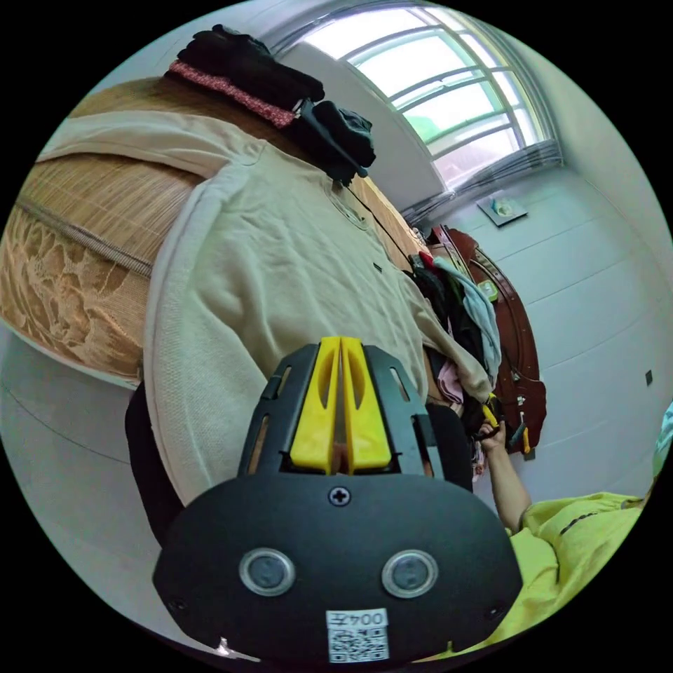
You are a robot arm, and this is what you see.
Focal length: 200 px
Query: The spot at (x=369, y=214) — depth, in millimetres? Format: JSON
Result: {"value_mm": 809}
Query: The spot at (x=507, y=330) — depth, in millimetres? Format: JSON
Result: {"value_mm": 1410}
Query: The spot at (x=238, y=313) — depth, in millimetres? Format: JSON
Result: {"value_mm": 192}
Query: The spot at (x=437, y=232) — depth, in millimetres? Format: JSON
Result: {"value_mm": 2193}
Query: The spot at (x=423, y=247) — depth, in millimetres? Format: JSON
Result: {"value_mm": 1975}
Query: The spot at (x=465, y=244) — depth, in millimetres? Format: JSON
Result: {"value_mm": 1967}
